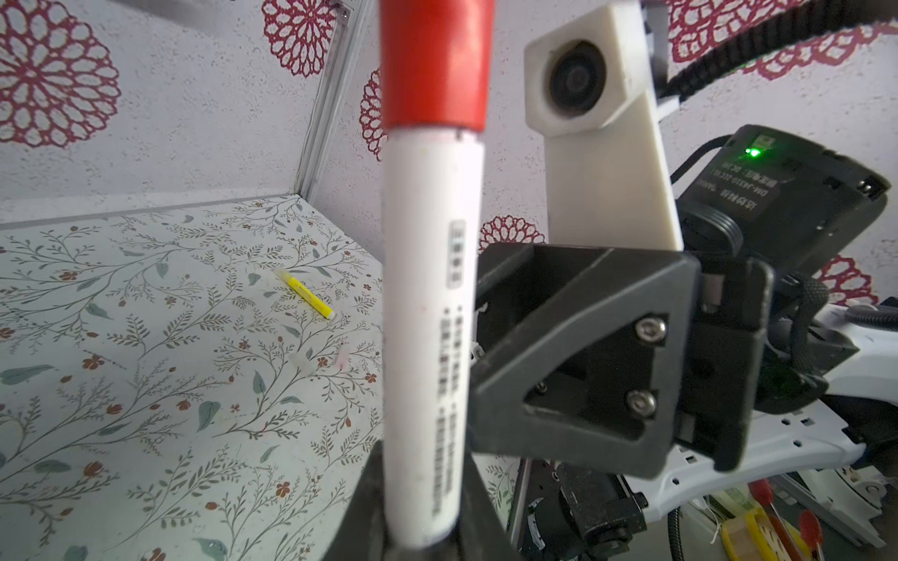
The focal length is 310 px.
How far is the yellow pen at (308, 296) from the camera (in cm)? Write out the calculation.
Actual size ≈ 13.7 cm
Opposite edges: (275, 268), (332, 317)
Size in pixels = √((332 − 275)² + (317 − 268)²) = 75 px
Depth = focal length × actual size / size in pixels = 310 × 13.7 / 75 = 56.6 cm
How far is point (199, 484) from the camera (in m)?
0.301
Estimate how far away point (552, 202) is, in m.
0.132
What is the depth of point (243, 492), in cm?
31.2
